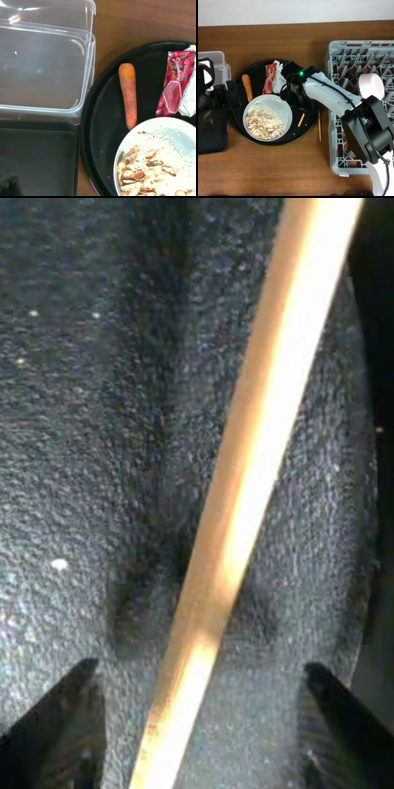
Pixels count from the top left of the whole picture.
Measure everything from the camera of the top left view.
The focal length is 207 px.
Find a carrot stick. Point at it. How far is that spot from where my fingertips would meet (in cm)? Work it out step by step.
Where the fingertips would meet: pixel (121, 186), depth ≈ 9.5 cm
Carrot stick: pixel (127, 94), depth ≈ 37.3 cm
Ahead = object depth − fingertip depth = 37.3 − 9.5 = 27.8 cm
Right of the fingertips ≈ 0.9 cm
Down from the fingertips ≈ -6.9 cm
Total distance = √(ahead² + right² + down²) = √(27.8² + 0.9² + (-6.9)²) = 28.7 cm
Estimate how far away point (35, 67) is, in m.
0.39
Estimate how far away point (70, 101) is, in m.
0.38
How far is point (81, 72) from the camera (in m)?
0.40
